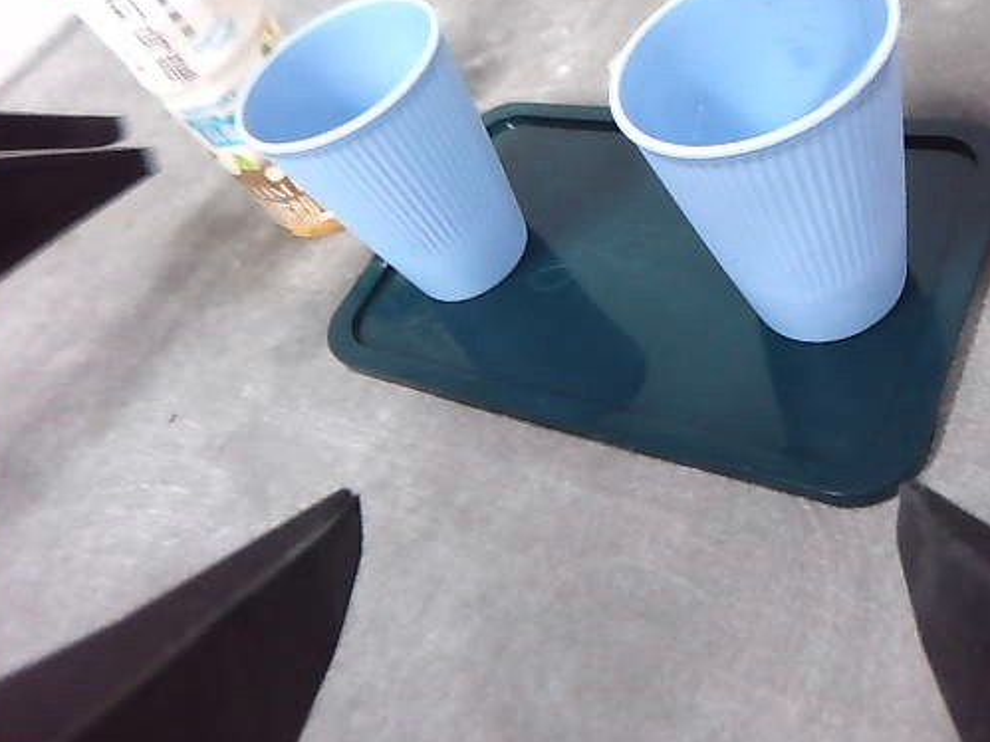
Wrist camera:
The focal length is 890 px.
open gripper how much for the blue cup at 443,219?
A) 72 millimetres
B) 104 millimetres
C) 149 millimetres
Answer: A) 72 millimetres
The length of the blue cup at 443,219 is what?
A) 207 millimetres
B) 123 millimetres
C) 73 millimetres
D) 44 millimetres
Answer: B) 123 millimetres
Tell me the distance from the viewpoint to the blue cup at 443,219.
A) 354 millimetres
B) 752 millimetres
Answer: A) 354 millimetres
